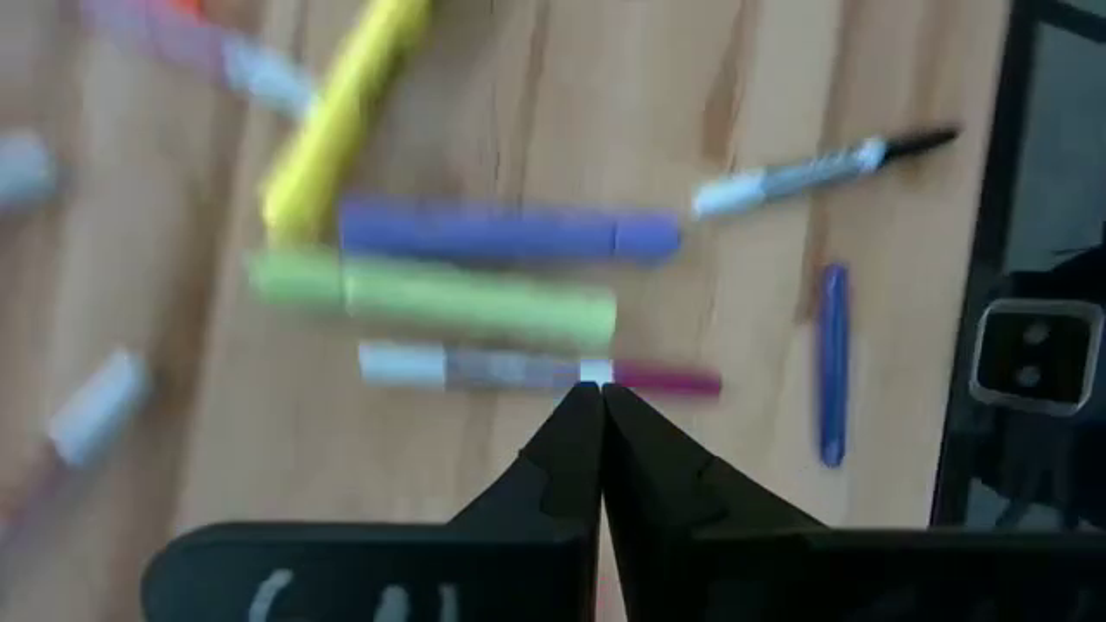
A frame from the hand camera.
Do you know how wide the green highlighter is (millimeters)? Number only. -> 20
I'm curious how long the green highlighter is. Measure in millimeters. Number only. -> 122
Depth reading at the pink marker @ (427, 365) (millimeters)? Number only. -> 192
